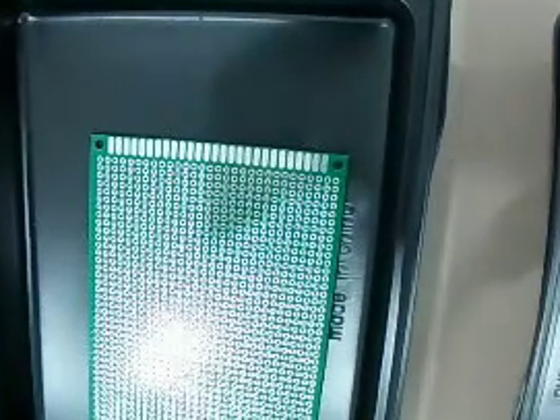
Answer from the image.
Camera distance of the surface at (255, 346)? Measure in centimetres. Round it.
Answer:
Depth: 24 centimetres.
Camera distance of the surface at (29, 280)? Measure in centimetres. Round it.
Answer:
Depth: 24 centimetres.
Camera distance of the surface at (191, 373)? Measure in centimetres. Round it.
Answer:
Depth: 24 centimetres.
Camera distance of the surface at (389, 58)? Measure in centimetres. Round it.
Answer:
Depth: 21 centimetres.
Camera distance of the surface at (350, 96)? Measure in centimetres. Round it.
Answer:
Depth: 22 centimetres.
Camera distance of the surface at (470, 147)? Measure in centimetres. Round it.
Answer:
Depth: 22 centimetres.
